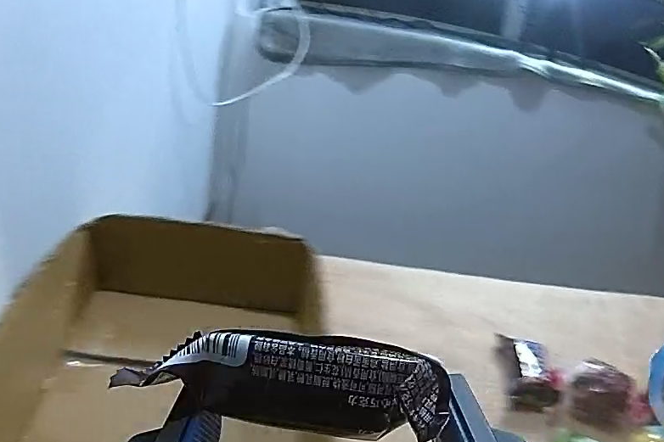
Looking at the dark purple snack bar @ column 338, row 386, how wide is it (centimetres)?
1.8

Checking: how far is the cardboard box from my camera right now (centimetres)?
24.9

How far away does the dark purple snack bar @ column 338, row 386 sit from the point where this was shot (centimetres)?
9.5

